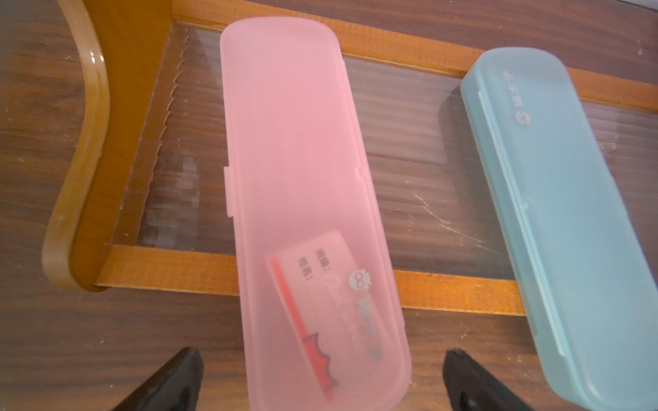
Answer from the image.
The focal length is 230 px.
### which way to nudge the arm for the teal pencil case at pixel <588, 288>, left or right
Right!

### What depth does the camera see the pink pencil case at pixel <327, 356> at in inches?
About 4 inches.

